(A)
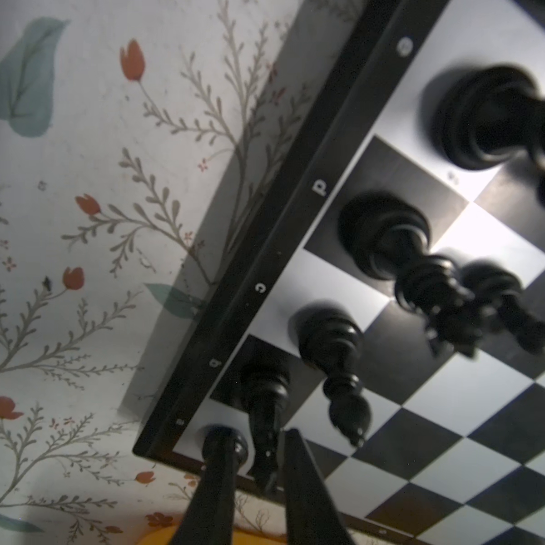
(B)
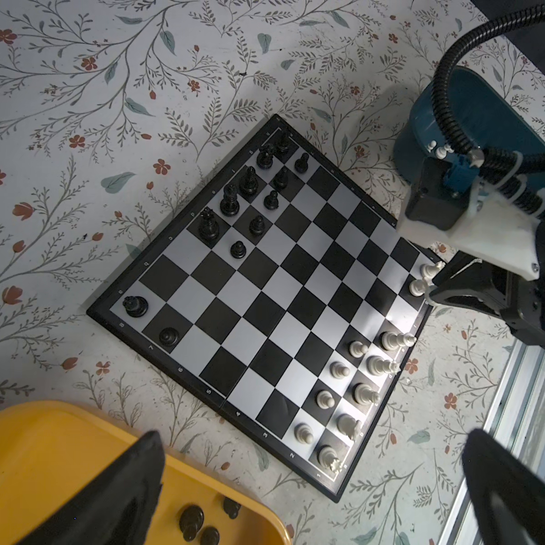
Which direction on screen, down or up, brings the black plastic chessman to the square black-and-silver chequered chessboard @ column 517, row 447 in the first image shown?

down

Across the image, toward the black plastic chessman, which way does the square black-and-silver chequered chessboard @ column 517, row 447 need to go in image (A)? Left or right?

left

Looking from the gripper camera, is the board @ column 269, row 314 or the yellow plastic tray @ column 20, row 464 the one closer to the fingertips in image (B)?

the board

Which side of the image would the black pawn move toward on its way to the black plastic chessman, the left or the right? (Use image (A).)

left

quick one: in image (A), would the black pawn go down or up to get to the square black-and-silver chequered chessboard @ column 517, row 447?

down

